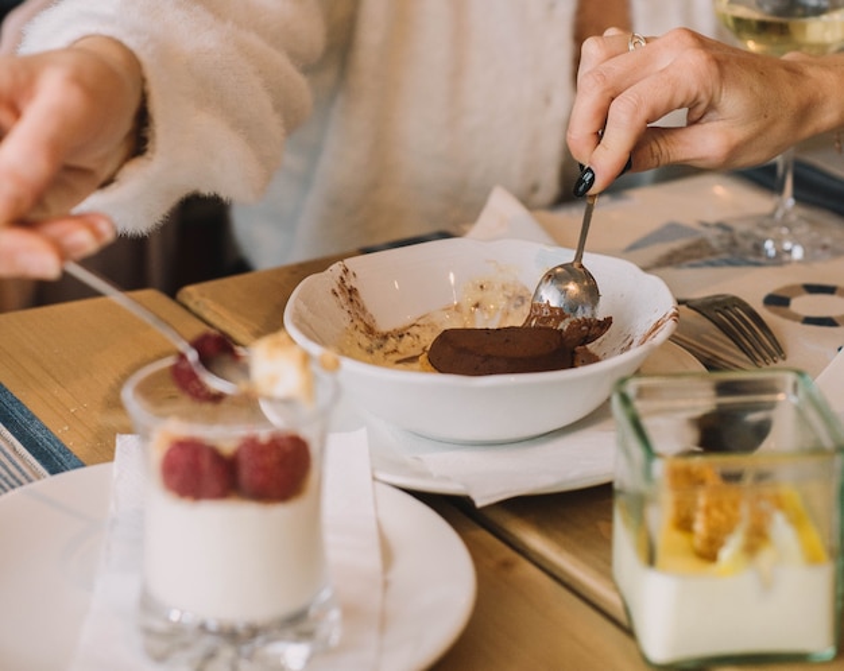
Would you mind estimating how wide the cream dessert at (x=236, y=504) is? 5.8 cm
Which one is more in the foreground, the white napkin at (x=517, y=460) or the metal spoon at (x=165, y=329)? the metal spoon
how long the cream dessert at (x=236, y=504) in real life 9.5 cm
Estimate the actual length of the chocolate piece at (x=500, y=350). 5.9 cm
